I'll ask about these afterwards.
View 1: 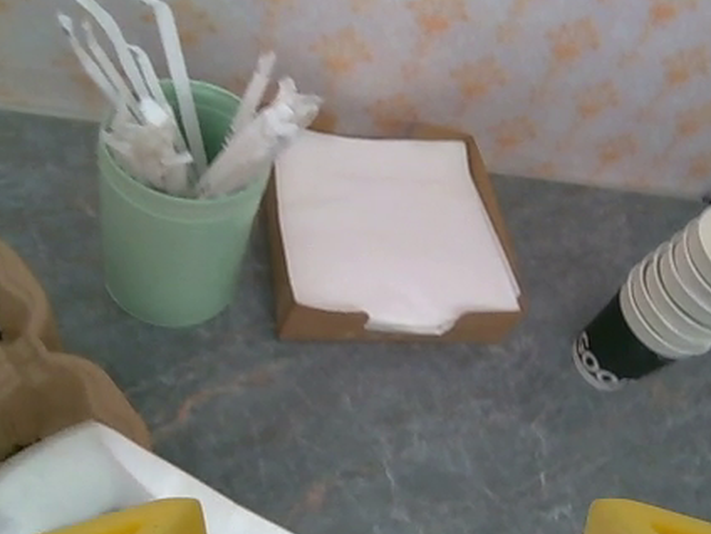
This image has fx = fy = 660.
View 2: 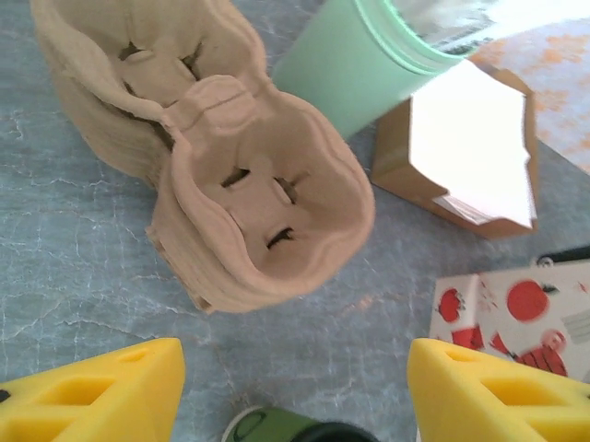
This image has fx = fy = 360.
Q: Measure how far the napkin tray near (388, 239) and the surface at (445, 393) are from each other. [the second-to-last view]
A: Approx. 14.2 cm.
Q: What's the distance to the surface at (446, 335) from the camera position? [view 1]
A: Approx. 57.0 cm.
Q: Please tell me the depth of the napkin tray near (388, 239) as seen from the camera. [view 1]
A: Approx. 57.8 cm.
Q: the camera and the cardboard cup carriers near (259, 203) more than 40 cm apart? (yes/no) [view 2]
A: No.
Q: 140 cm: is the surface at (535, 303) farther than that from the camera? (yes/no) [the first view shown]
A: No.
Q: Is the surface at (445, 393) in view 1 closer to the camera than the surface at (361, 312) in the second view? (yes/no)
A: No.
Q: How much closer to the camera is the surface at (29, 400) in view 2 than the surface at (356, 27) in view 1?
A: 53.0 cm.
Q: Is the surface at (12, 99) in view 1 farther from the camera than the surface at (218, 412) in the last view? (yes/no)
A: Yes.
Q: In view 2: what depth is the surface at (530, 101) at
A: Approx. 48.7 cm.
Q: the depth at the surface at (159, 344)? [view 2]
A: Approx. 8.5 cm.
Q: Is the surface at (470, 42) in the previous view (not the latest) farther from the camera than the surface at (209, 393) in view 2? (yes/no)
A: Yes.
